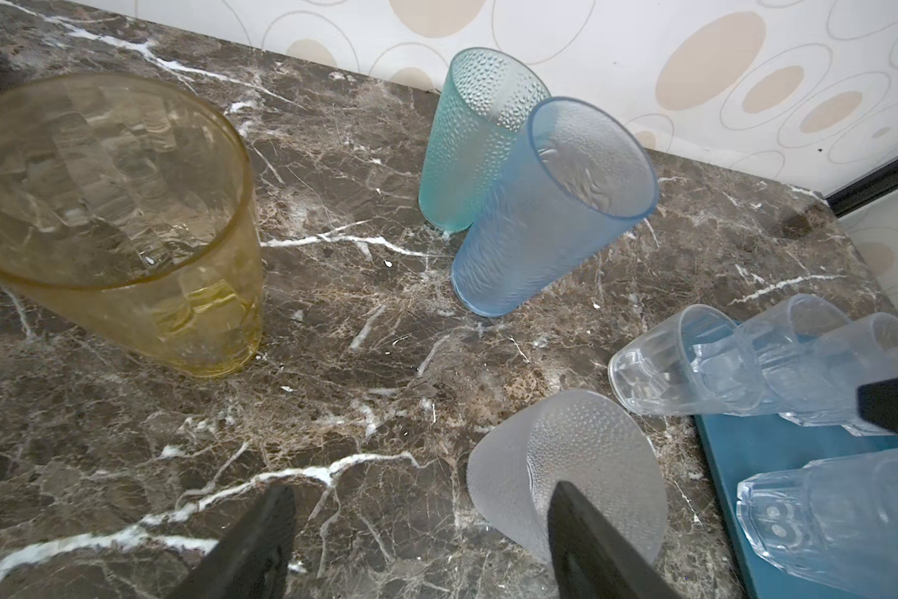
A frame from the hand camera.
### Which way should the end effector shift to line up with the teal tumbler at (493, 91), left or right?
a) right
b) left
a) right

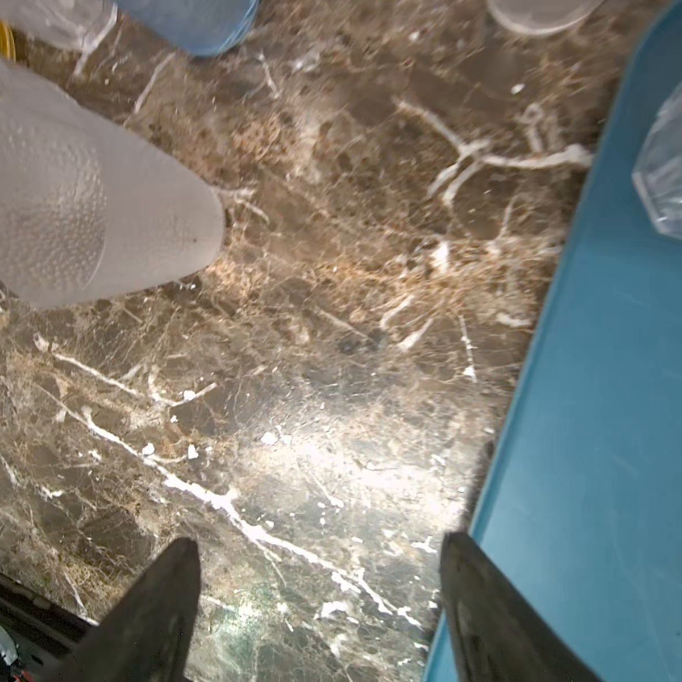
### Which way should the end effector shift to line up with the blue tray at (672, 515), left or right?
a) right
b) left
a) right

